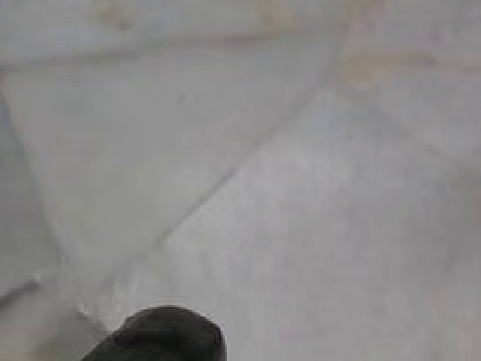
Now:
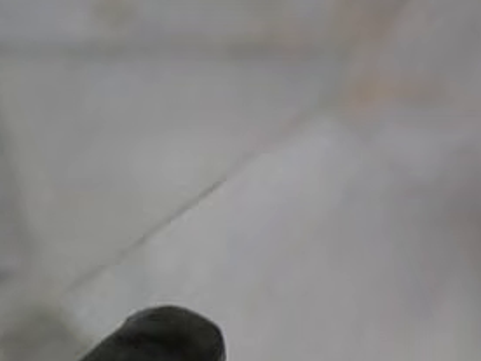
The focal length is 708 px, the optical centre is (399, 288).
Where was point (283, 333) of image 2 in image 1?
[307, 315]
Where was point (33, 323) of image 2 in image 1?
[69, 329]
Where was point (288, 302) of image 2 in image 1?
[309, 283]
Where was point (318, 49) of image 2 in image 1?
[312, 31]
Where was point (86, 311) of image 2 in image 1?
[114, 314]
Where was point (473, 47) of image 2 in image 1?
[464, 11]
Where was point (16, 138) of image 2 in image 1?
[35, 152]
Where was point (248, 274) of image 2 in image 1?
[267, 260]
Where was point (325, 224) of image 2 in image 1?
[336, 202]
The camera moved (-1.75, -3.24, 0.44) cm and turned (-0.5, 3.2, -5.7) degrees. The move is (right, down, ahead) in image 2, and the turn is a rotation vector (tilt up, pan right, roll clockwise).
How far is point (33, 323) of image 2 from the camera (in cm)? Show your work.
Match in image 1: (69, 329)
Lens distortion: small
With the camera's turn undone = (69, 329) rotated by (0.5, -3.2, 5.7) degrees = (17, 288)
Shift in y = 288 - 323 = -35 px
Pixels from centre = 288 - 288 = 0 px
Depth = (focal length * move down - pixels from centre * move ahead) / shift = (708 * (-3.24) - 0 * 0.44) / (-35) = (-2293.92 - 0) / (-35) = -2293.92 / (-35) = 65.5 cm
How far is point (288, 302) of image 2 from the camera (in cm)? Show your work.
Match in image 1: (309, 283)
Lens distortion: small
With the camera's turn undone = (309, 283) rotated by (0.5, -3.2, 5.7) degrees = (270, 266)
Shift in y = 266 - 302 = -36 px
Pixels from centre = 266 - 288 = -22 px
Depth = (focal length * move down - pixels from centre * move ahead) / shift = (708 * (-3.24) - (-22) * 0.44) / (-36) = (-2293.92 - (-9.68)) / (-36) = -2284.24 / (-36) = 63.5 cm
